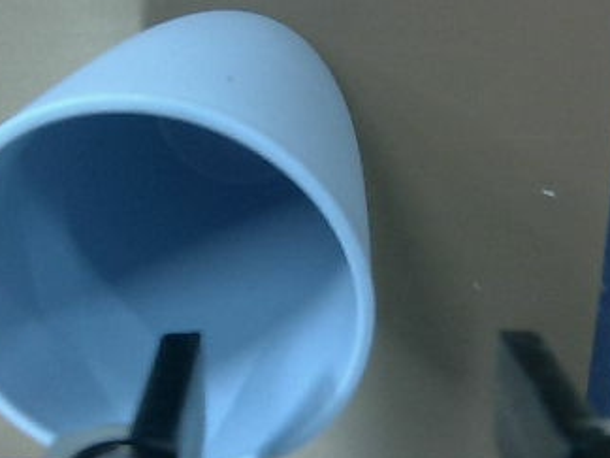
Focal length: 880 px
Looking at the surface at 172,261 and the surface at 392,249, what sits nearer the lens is the surface at 172,261.
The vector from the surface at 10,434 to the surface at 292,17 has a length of 182 mm.
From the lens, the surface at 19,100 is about 251 mm away.
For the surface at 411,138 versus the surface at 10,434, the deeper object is the surface at 10,434.
